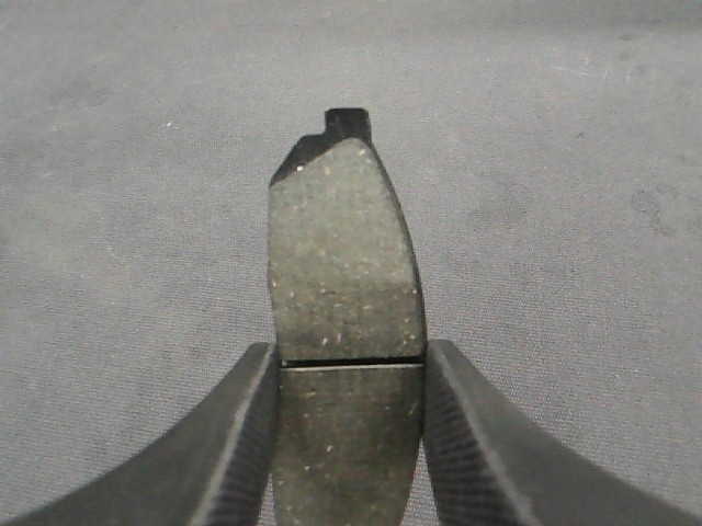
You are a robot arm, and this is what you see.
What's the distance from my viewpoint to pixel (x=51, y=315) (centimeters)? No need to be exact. Estimated at 41 centimeters.
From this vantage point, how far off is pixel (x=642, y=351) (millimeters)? The depth is 347 millimeters.
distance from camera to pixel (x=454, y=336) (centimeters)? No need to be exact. Looks like 37 centimeters.
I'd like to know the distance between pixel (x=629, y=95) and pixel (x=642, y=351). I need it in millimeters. ~255 millimeters
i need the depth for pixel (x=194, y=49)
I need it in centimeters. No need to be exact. The camera is 61 centimeters from pixel (x=194, y=49).
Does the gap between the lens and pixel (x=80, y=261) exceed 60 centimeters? Nope.
